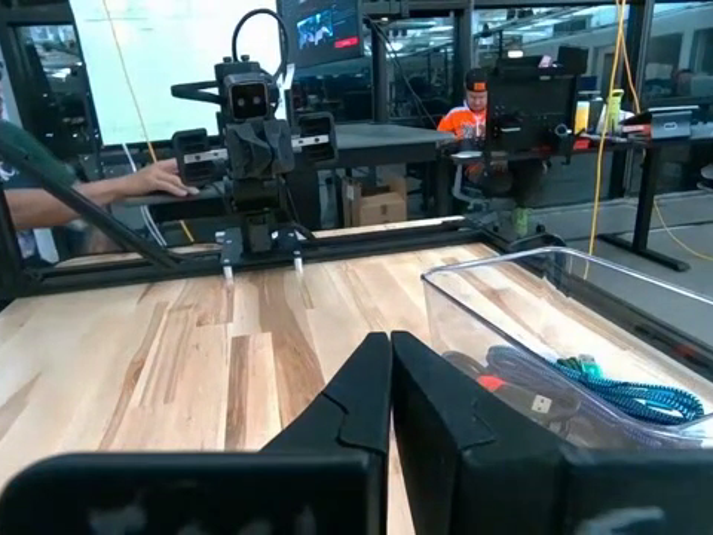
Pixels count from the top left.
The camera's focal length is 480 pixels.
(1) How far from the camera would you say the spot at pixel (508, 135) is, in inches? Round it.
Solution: 92 in, roughly.
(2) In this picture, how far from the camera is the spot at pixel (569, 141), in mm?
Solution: Depth: 2349 mm.
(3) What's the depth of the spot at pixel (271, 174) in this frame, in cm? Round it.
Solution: The spot at pixel (271, 174) sits about 56 cm away.
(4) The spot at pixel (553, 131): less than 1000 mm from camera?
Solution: No.
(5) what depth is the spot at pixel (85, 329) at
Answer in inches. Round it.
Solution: Roughly 23 in.
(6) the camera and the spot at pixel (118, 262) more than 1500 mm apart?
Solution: No.
